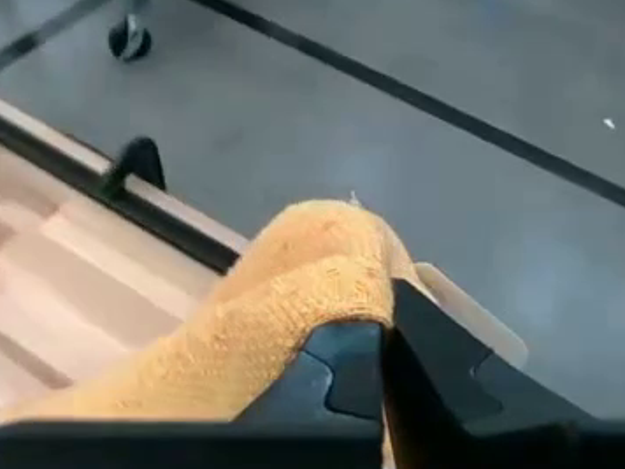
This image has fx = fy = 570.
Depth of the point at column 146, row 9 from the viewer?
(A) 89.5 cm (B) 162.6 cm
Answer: (B) 162.6 cm
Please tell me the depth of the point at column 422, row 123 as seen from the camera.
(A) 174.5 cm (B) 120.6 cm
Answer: (A) 174.5 cm
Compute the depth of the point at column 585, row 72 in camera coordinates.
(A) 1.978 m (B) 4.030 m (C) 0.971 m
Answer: (A) 1.978 m
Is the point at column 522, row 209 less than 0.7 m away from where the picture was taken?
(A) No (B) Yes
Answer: (A) No
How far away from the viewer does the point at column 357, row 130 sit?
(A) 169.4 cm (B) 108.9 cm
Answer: (A) 169.4 cm
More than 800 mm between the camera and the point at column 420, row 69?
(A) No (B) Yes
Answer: (B) Yes
